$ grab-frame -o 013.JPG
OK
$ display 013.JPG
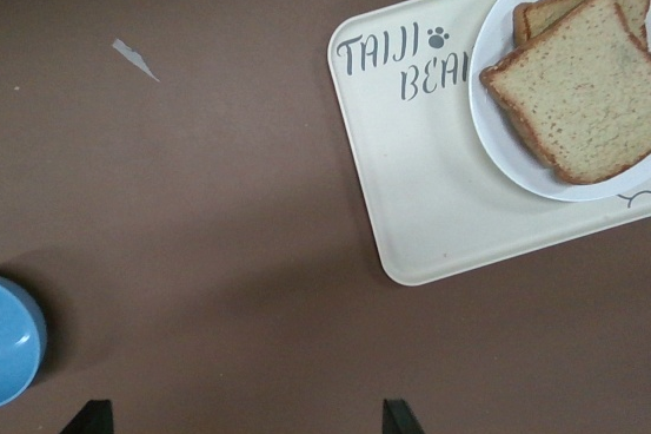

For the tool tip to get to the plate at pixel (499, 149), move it 21.6 cm right, 12.0 cm up and 27.0 cm forward.
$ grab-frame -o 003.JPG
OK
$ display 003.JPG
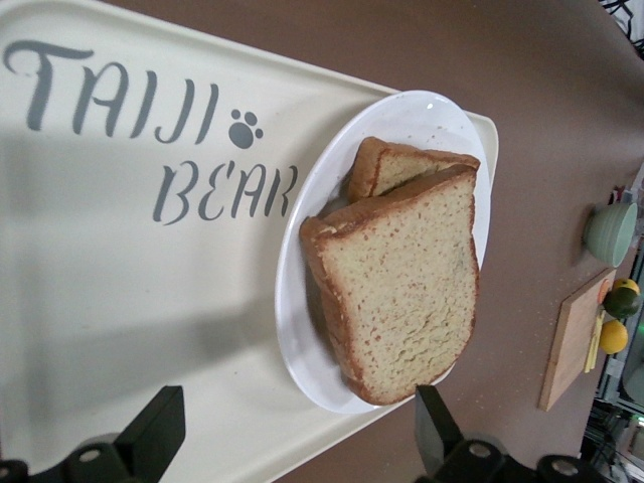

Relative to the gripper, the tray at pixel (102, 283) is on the left.
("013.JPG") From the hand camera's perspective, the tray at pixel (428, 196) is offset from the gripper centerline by 7.6 cm up.
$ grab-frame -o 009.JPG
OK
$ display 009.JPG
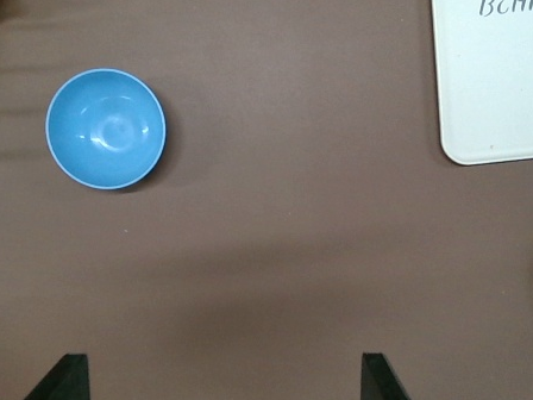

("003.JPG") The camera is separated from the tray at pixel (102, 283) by 17.1 cm.
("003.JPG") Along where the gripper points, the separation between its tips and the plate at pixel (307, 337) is 7.3 cm.
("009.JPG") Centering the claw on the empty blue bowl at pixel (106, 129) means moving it 17.1 cm left and 9.9 cm up.
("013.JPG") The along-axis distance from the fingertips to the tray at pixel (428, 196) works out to 29.8 cm.
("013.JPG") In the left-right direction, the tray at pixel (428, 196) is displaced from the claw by 15.9 cm right.
